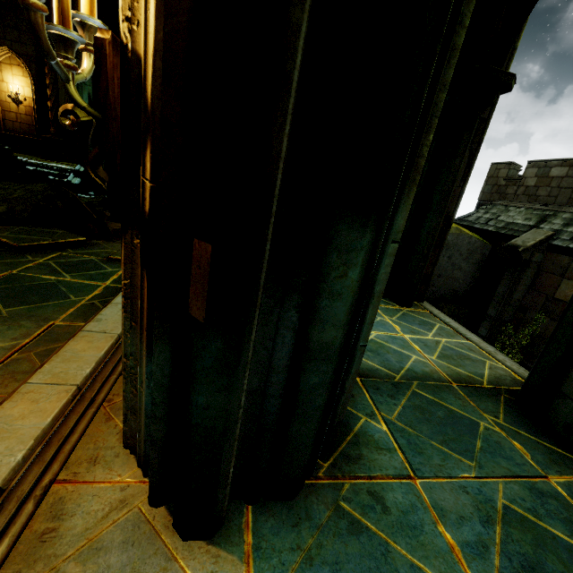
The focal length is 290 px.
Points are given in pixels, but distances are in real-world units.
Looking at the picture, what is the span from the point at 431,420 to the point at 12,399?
2783 mm

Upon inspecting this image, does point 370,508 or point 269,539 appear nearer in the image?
point 269,539

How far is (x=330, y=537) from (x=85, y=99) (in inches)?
964

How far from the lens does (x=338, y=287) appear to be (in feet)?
3.59

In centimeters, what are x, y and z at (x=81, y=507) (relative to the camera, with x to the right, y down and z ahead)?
(-93, 100, 130)

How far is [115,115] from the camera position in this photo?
3.35 feet

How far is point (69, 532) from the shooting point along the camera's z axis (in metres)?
1.21

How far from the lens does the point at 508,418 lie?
2477 mm

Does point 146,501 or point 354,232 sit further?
point 146,501

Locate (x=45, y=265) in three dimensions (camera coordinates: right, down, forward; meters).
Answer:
(-3.63, -0.32, 4.30)

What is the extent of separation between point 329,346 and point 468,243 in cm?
1519

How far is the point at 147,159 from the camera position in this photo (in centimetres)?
101

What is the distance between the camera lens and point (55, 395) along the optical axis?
1.67m

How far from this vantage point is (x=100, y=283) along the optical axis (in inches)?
161

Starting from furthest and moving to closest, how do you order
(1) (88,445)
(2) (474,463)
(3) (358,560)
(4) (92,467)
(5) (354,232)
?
(2) (474,463)
(1) (88,445)
(4) (92,467)
(3) (358,560)
(5) (354,232)

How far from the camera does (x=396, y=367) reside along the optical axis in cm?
293

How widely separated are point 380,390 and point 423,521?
1041mm

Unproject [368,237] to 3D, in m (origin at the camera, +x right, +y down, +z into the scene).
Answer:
(0.30, -0.18, 1.06)

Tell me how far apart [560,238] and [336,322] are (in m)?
14.2

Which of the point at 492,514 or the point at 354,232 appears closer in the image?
the point at 354,232

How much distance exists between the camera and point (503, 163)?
14914 millimetres

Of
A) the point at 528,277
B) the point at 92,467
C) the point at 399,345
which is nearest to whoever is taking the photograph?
the point at 92,467

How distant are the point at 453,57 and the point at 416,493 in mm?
2174
